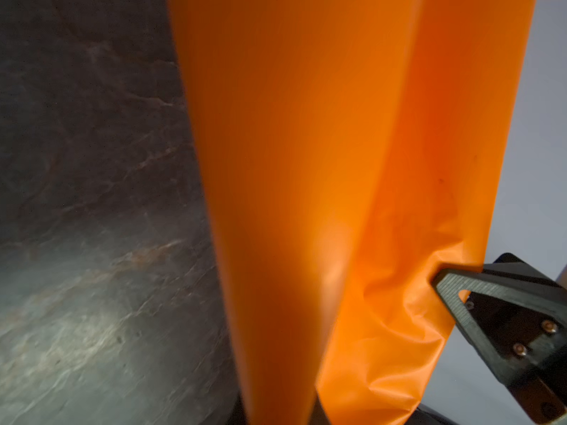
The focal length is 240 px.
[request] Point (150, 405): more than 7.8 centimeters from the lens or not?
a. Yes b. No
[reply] a
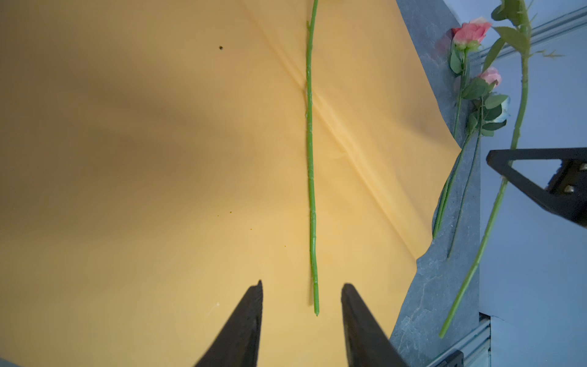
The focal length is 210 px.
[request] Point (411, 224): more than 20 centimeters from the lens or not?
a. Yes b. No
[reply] a
